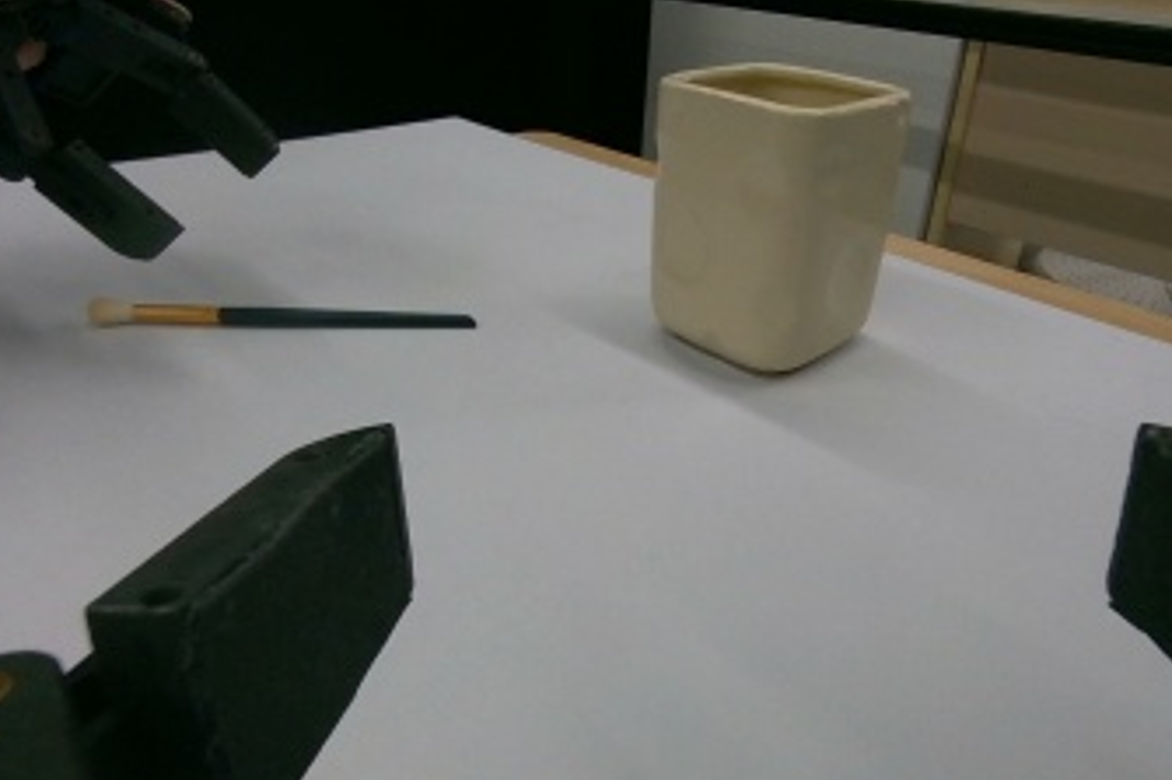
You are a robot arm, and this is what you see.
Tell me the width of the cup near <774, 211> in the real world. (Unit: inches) 3.8
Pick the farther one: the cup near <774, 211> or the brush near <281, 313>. brush
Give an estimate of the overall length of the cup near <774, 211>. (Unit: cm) 13.5
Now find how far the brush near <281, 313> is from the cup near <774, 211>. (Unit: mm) 219
